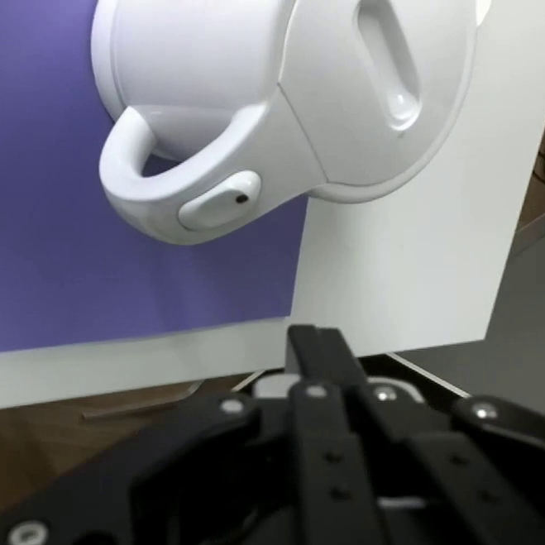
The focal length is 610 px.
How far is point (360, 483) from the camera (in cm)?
9.2
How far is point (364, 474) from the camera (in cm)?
9.4
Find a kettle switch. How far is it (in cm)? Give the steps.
Pixel: (218, 203)
Endpoints: (182, 226), (260, 183)
Apparent size = √((260 - 182)² + (226 - 183)²) = 89 px
Actual size ≈ 3.8 cm
Depth = focal length × actual size / apparent size = 610 × 3.8 / 89 = 26.0 cm
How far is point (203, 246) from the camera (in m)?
0.46
